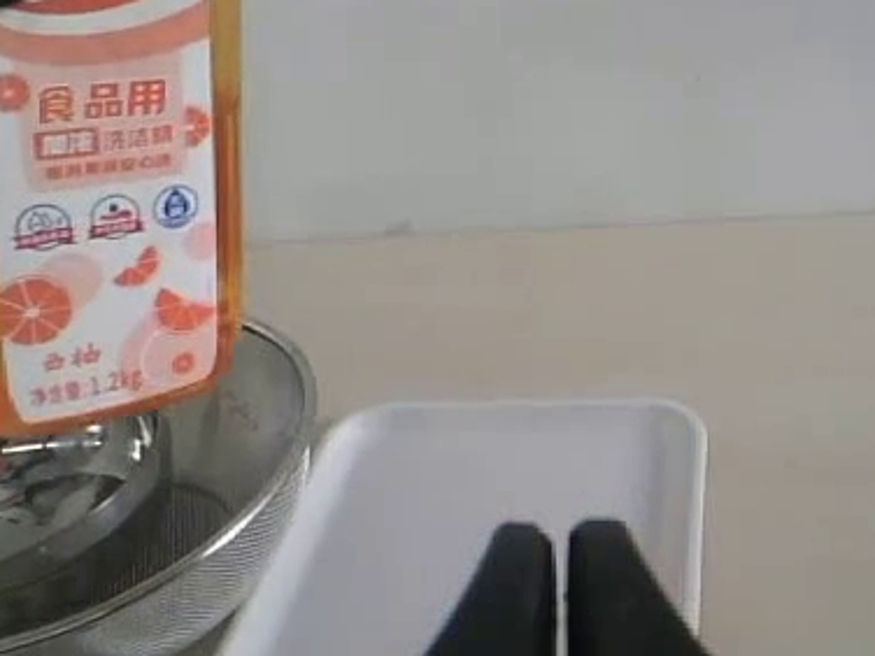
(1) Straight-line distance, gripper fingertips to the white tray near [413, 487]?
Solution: 447 mm
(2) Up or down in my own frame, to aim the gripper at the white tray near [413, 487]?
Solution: down
